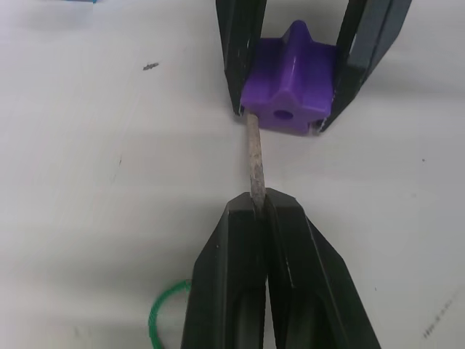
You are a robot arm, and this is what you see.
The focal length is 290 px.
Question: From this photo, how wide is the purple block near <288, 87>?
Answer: 3 centimeters

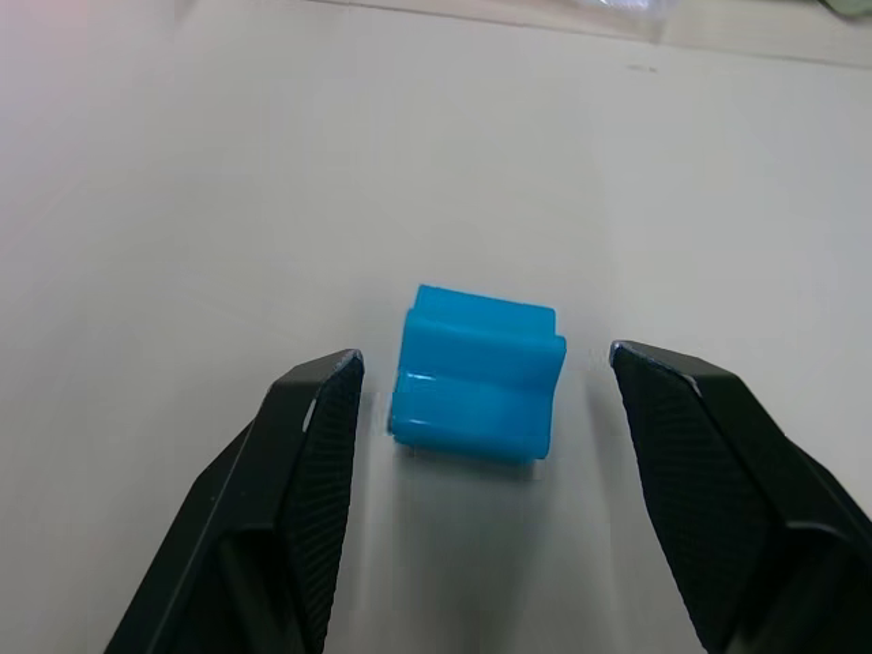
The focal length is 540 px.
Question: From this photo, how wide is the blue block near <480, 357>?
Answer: 3 centimeters

